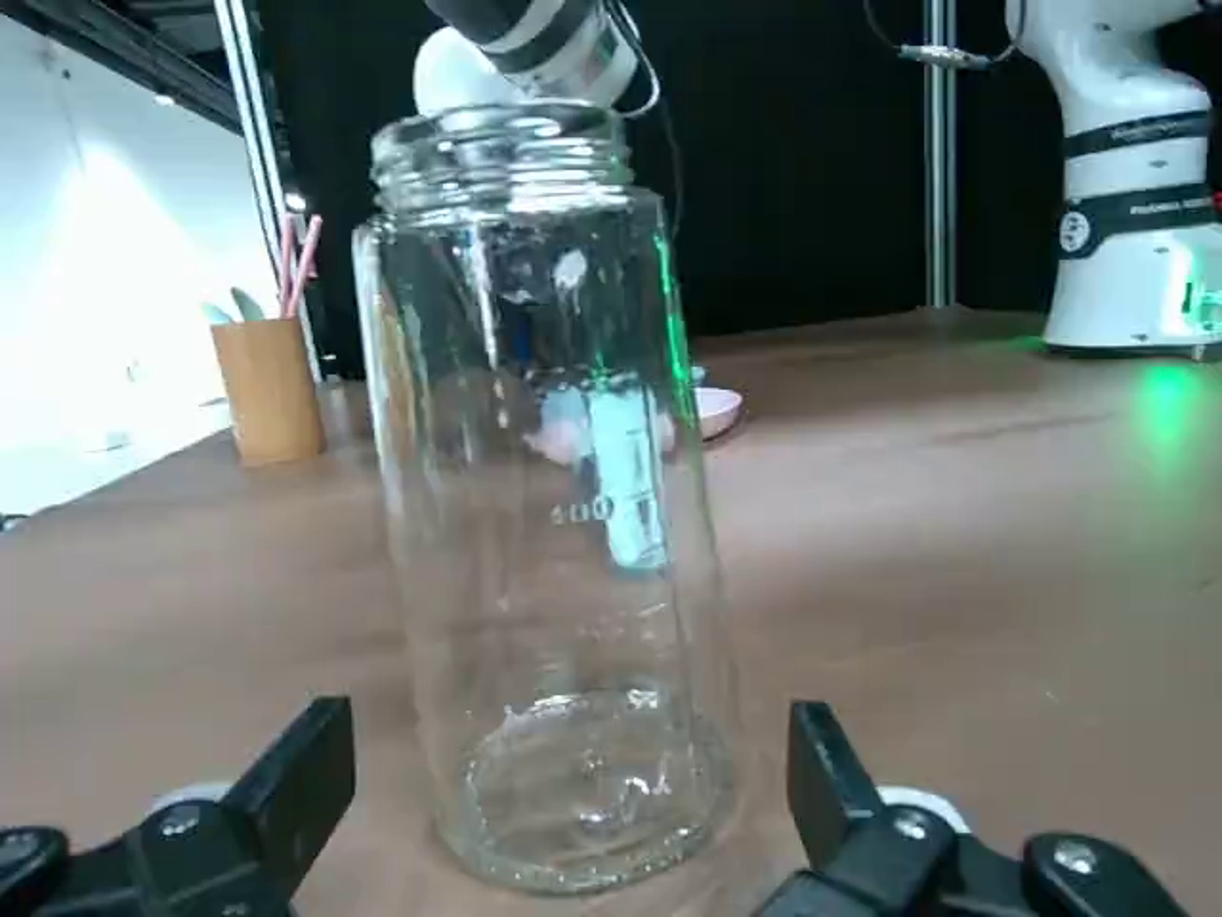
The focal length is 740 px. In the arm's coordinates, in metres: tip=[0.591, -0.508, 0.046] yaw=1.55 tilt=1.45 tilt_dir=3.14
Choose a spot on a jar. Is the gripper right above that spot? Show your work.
Jar: pixel (545, 499)
Going straight down, the gripper lands at: (605, 892)
Error right in the image ≈ 0.000 m
Error up in the image ≈ 0.009 m
Image right, in the arm's axes = (cos(yaw), sin(yaw)) = (cos(1.55), sin(1.55)) = (0.021, 1.000)
Image up, in the arm's axes = (-sin(yaw), cos(yaw)) = (-1.000, 0.021)
Move = error right × image right + error up × image up = 0.000 × (0.021, 1.000) + 0.009 × (-1.000, 0.021) = (-0.009, 0.000) m
Goal = tip + move = (0.591, -0.508) + (-0.009, 0.000) = (0.582, -0.508) m
Length of the move = √((-0.009)² + 0.000²) = 0.009 m
Lined up (within 0.02 m)? 0.009 < 0.02, so yes
